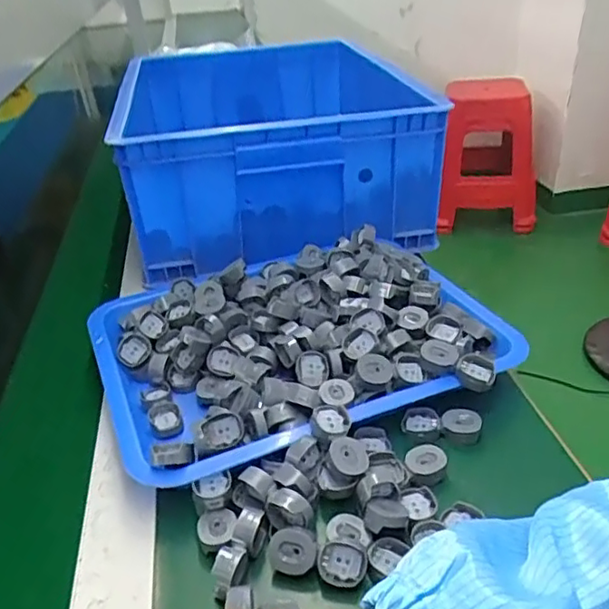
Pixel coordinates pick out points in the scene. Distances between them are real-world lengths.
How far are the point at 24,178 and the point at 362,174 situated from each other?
1.31 meters

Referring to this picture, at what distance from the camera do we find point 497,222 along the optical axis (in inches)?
88.24

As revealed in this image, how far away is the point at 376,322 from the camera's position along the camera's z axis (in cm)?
50.7

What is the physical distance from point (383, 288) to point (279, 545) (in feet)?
0.85

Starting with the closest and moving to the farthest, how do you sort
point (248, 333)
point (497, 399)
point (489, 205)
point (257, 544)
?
1. point (257, 544)
2. point (497, 399)
3. point (248, 333)
4. point (489, 205)

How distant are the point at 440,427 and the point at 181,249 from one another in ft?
1.14

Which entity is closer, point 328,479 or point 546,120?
point 328,479

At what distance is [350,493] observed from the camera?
40.1 centimetres

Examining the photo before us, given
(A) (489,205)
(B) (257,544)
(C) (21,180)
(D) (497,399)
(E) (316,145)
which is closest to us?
(B) (257,544)

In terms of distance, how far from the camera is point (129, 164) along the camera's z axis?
1.975 ft

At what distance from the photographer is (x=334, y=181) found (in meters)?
0.65

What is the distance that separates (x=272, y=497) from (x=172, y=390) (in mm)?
167

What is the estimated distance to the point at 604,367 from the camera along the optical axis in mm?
1623

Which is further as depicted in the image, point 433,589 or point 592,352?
point 592,352

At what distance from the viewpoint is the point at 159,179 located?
2.031ft

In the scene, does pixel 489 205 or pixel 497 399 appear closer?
pixel 497 399

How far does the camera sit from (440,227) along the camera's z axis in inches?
91.57

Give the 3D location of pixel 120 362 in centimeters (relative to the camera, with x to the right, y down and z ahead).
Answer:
(-15.6, 5.0, 51.9)

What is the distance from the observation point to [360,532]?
38.4 cm

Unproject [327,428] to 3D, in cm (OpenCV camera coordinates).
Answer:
(1.6, 8.6, 42.2)

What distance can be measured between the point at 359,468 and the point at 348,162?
353 millimetres

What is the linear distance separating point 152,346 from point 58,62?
2498 millimetres

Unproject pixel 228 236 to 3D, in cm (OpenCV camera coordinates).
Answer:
(-8.3, -7.4, 66.7)
